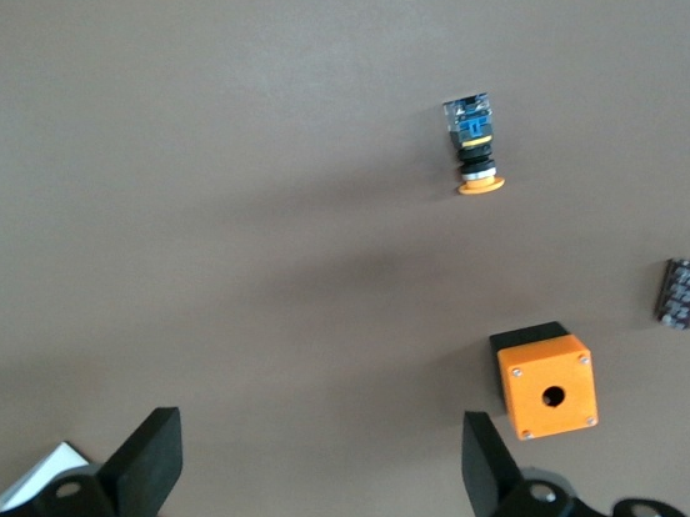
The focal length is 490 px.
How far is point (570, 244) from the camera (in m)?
0.46
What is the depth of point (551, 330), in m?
0.46
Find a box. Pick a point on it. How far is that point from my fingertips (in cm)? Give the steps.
Where the fingertips would meet: pixel (326, 423), depth ≈ 16.4 cm
Box: pixel (546, 385), depth ≈ 42.5 cm
Forward = object depth - fingertip depth = 42.5 - 16.4 = 26.1 cm
Right of the fingertips ≈ 17.7 cm
Down from the fingertips ≈ 6.2 cm
Distance = √(forward² + right² + down²) = √(26.1² + 17.7² + 6.2²) = 32.1 cm
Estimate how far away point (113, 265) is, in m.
0.46
